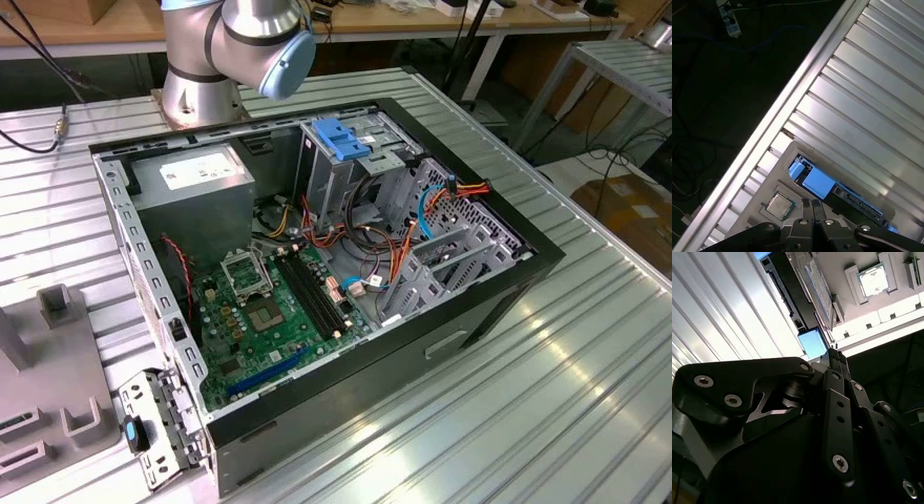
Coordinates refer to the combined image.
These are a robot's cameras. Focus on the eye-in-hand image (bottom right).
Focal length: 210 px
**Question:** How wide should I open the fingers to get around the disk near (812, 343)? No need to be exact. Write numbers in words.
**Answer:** Two centimetres.

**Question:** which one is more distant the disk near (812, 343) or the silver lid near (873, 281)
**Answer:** The silver lid.

